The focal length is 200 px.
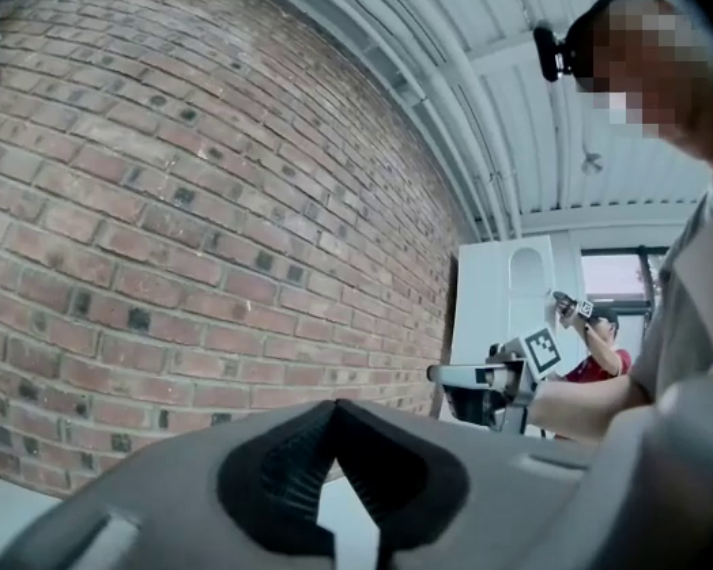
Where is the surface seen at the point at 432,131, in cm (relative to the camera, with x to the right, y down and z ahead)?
(58.7, -117.6, 136.0)

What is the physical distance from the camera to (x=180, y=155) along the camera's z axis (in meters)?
0.29

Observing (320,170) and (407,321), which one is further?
(407,321)

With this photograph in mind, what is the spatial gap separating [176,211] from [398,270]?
0.73m

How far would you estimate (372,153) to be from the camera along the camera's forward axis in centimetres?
74.4

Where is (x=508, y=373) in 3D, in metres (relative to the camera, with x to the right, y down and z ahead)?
(0.211, 0.116, 0.235)

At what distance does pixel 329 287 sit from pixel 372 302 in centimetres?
18.7

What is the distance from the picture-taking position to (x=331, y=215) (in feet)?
1.87

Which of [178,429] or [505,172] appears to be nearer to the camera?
[178,429]

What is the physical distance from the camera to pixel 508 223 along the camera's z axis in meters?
2.04

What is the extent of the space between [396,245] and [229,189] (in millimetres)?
621

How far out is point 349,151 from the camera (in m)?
0.65

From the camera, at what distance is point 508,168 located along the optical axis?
3.990 ft

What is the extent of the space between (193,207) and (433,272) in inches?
41.90

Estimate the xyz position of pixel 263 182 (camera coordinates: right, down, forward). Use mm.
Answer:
(-207, -238, 420)

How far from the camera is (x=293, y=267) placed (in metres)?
0.47

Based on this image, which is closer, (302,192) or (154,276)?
(154,276)

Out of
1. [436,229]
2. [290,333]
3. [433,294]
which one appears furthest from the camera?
[436,229]

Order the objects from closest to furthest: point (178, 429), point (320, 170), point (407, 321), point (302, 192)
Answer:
point (178, 429) → point (302, 192) → point (320, 170) → point (407, 321)

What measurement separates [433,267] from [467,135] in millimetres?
900

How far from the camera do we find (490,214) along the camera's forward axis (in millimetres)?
1899

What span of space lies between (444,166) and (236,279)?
1702mm

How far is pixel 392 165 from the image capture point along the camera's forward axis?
33.46 inches
